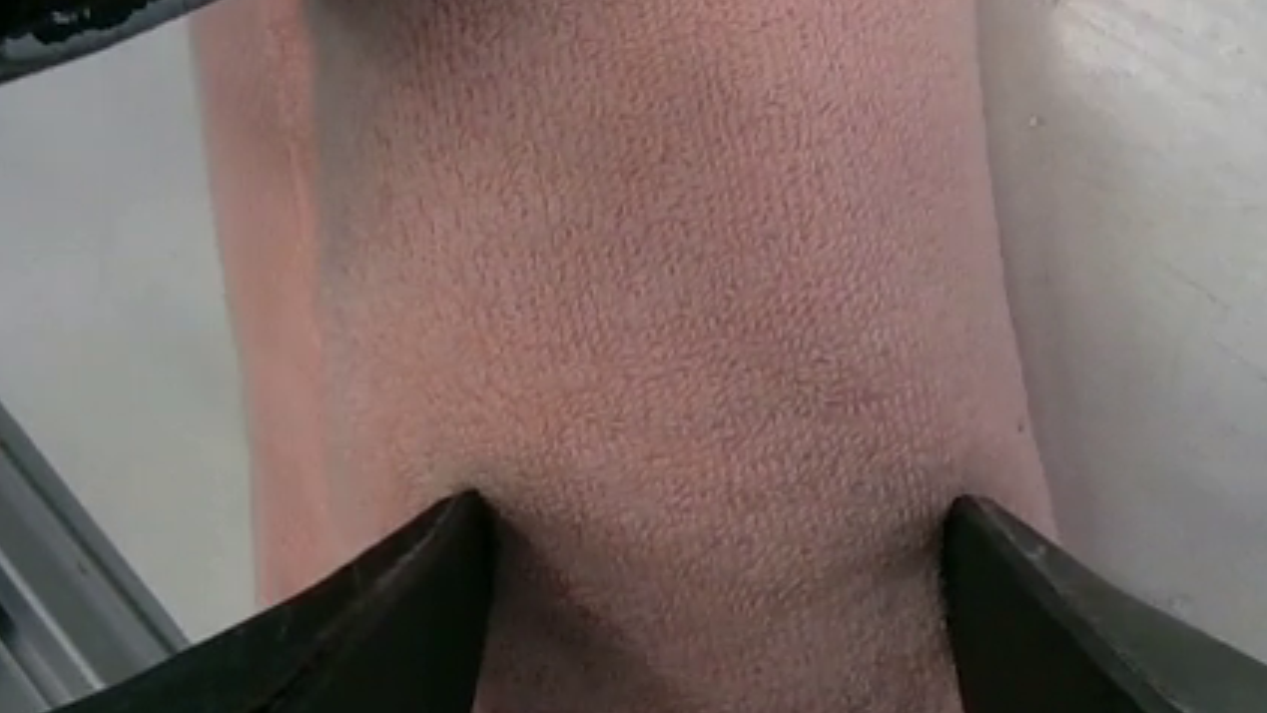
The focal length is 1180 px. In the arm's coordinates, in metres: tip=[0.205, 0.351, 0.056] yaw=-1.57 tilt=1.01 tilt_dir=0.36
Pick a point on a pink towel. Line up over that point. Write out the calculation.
Pink towel: pixel (606, 214)
Going straight down, the gripper lands at: (716, 526)
Gap right in the image ~ -0.002 m
Gap up in the image ~ 0.036 m
Image right, in the arm's axes = (cos(yaw), sin(yaw)) = (cos(-1.57), sin(-1.57)) = (0.001, -1.000)
Image up, in the arm's axes = (-sin(yaw), cos(yaw)) = (1.000, 0.001)
Move = gap right * image right + gap up * image up = -0.002 * (0.001, -1.000) + 0.036 * (1.000, 0.001) = (0.036, 0.002) m
Target = tip + move = (0.205, 0.351) + (0.036, 0.002) = (0.241, 0.353) m
Distance to move = sqrt(0.036**2 + 0.002**2) = 0.036 m
Lined up before moving (within 0.02 m)? 0.036 >= 0.02, so no
